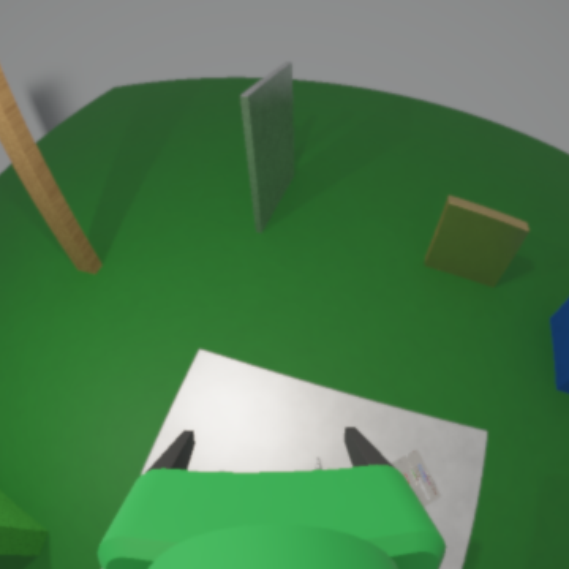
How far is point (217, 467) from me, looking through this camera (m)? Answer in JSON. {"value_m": 0.485}
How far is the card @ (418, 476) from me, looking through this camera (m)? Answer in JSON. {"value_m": 0.456}
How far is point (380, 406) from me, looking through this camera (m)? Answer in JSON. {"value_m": 0.519}
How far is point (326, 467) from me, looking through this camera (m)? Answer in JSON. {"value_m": 0.477}
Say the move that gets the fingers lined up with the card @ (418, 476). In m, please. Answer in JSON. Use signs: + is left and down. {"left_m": -0.225, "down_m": 0.207}
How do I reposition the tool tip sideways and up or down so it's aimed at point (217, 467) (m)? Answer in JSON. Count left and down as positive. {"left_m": 0.076, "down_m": 0.197}
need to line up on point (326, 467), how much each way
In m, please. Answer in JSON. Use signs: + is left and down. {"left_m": -0.085, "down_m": 0.193}
